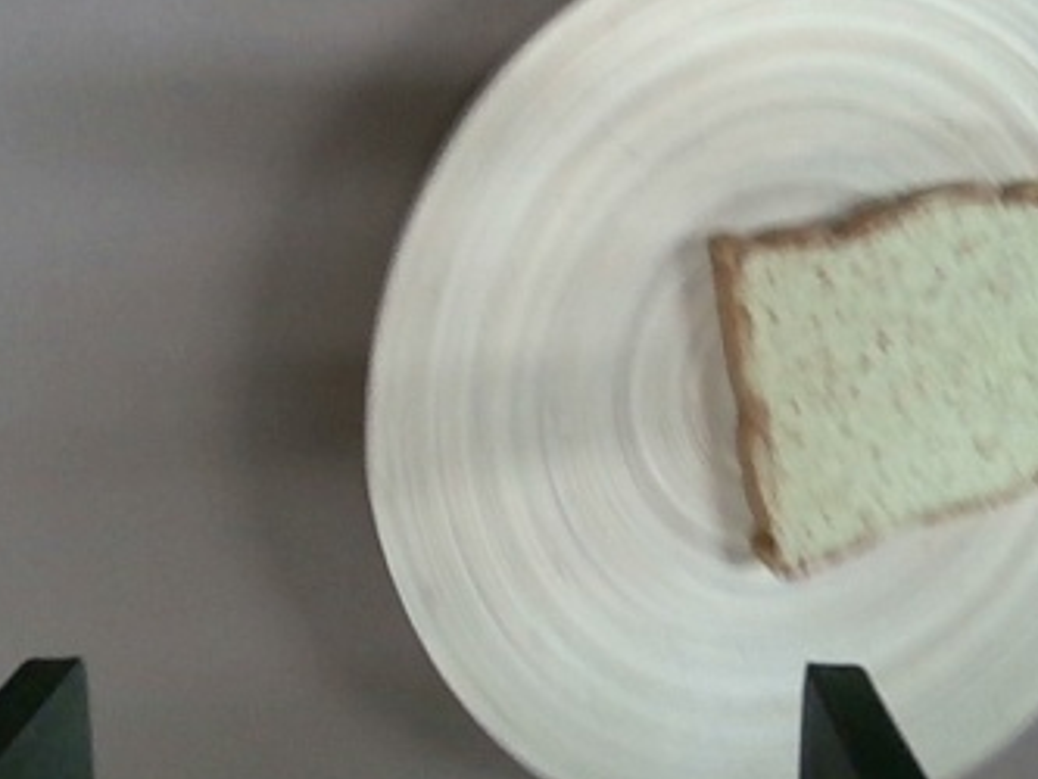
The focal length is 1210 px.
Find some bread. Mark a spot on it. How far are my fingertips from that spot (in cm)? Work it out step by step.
Where the fingertips would meet: at (445, 734), depth ≈ 16.4 cm
Bread: at (930, 344), depth ≈ 40.6 cm
Ahead = object depth − fingertip depth = 40.6 − 16.4 = 24.2 cm
Right of the fingertips ≈ 14.8 cm
Down from the fingertips ≈ -4.0 cm
Straight-line distance = √(ahead² + right² + down²) = √(24.2² + 14.8² + (-4.0)²) = 28.6 cm
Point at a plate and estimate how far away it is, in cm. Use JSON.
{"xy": [793, 63], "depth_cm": 38.1}
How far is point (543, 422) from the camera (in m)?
0.383
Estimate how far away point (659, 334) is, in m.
0.398
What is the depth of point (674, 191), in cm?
38.5
